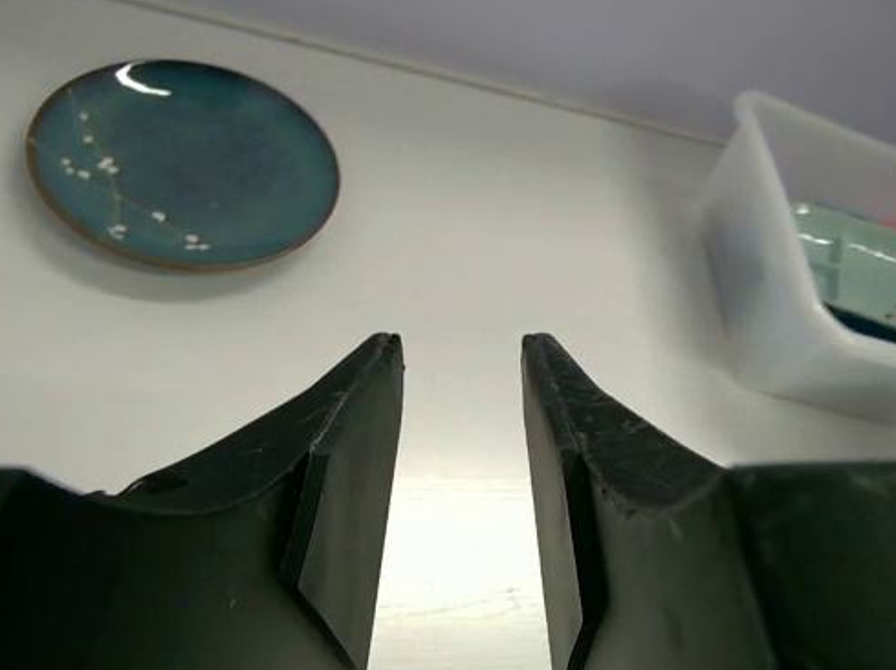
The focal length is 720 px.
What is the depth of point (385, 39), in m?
0.746
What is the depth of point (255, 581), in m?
0.062
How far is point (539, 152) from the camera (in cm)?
73.0
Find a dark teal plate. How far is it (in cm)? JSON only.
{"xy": [178, 163], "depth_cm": 53.1}
